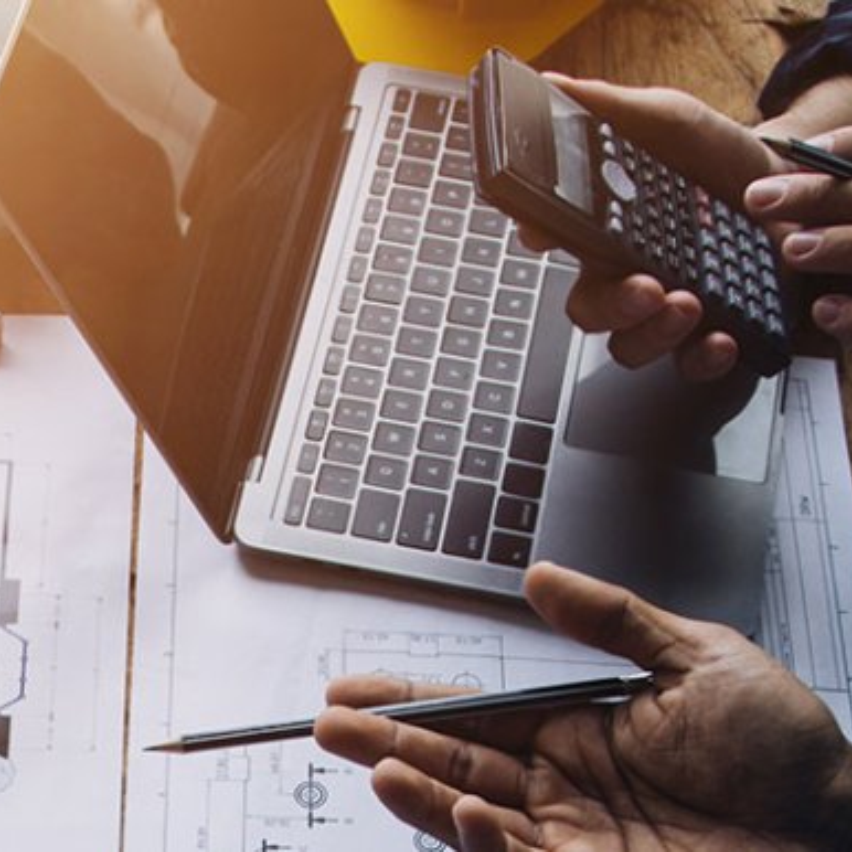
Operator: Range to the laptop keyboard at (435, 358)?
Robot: 36.5 inches
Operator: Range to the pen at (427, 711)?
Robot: 32.2 inches
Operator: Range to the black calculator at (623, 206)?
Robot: 34.5 inches
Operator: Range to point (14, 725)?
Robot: 34.1 inches
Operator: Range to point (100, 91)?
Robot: 33.5 inches
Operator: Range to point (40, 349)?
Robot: 37.8 inches
